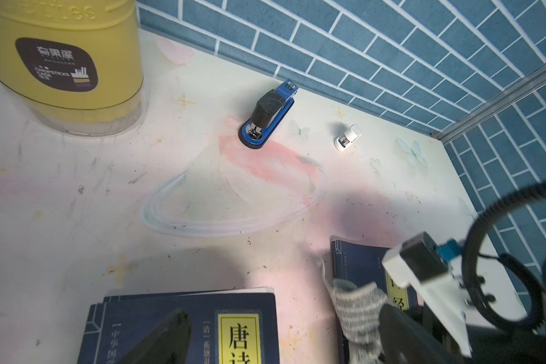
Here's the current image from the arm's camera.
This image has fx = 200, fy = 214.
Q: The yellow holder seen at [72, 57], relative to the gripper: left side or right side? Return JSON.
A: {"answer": "left"}
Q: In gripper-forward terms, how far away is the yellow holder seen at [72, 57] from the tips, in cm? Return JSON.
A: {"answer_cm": 11.3}
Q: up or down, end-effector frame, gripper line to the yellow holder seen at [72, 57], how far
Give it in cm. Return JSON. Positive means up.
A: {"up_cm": 10.5}
